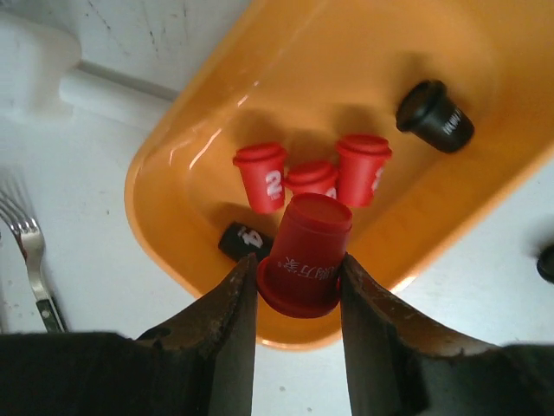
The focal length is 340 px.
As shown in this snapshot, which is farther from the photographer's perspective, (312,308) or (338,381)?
(338,381)

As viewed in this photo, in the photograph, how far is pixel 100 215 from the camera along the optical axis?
0.884 feet

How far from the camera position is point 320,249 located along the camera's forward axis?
125 millimetres

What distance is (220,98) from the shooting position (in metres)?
0.22

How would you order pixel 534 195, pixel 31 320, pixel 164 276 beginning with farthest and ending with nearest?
pixel 31 320
pixel 164 276
pixel 534 195

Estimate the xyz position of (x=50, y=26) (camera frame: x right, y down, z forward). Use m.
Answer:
(-0.158, -0.127, 0.234)

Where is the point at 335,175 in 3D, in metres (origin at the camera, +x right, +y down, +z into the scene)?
(0.037, -0.022, 0.219)

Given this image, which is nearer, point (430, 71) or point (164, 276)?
point (430, 71)

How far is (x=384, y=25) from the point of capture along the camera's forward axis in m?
0.21

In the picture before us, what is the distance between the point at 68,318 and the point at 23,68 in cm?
20.7

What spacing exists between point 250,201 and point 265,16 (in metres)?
0.11

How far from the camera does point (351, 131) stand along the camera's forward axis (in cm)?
23.4

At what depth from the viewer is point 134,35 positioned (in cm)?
23.3

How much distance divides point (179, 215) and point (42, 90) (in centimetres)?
11.8

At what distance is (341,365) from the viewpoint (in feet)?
0.94

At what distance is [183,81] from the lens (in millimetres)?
238

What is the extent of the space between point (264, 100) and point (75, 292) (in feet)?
0.75

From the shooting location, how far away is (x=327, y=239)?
12.4 centimetres

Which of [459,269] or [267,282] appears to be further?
[459,269]

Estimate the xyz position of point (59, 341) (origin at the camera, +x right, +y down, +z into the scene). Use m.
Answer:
(-0.024, 0.014, 0.036)

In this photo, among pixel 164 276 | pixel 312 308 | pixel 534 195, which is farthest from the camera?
pixel 164 276
